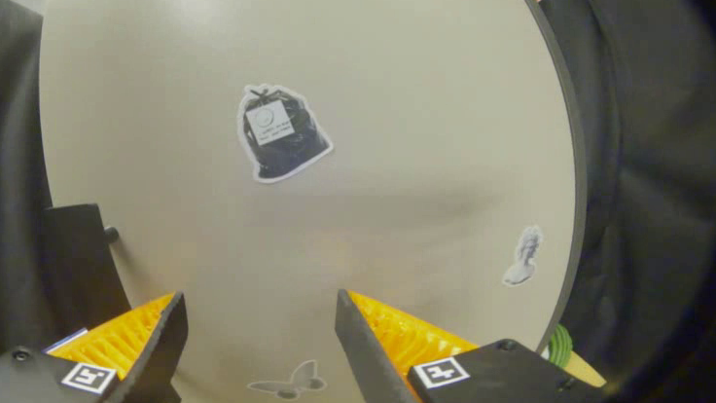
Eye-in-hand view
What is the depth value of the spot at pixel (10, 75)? It's about 31cm away.
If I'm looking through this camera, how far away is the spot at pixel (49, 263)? Close to 43cm.
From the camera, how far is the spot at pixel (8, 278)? The depth is 32cm.
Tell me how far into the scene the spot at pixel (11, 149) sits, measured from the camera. Maybe 35cm.
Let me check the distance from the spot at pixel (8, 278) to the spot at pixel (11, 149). Estimated: 32cm.
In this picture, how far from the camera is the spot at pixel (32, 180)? Close to 41cm.
